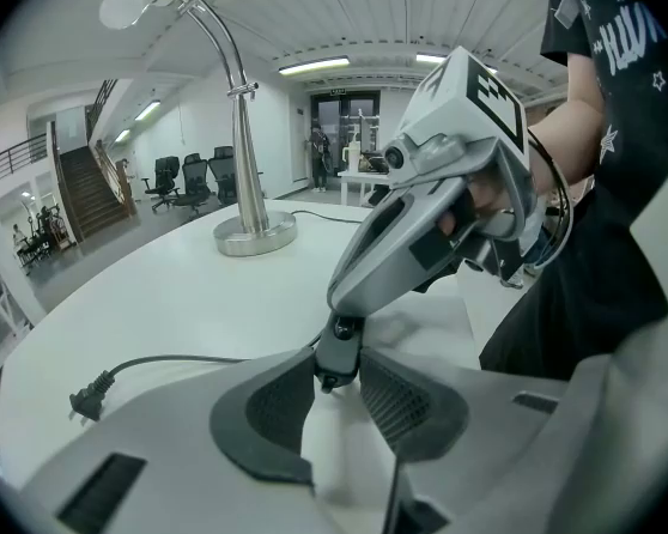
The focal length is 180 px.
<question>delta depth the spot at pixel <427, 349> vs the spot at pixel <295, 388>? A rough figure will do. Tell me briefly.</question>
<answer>Roughly 6 centimetres farther from the camera.</answer>
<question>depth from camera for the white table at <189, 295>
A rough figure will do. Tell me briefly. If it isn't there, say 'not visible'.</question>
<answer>Looks like 19 centimetres.</answer>
